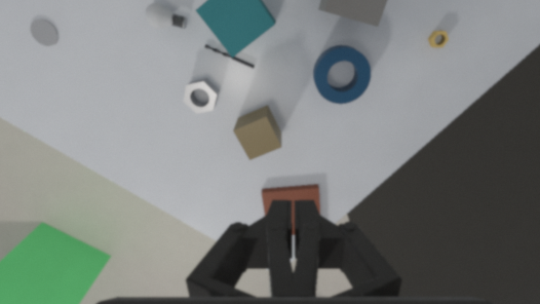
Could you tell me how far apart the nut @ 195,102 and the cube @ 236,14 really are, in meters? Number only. 0.113
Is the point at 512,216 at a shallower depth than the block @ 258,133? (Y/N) N.
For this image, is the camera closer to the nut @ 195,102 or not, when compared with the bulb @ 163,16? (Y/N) N.
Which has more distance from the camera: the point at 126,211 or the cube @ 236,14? point at 126,211
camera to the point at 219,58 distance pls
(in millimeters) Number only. 318
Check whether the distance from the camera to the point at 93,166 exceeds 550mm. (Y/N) N.
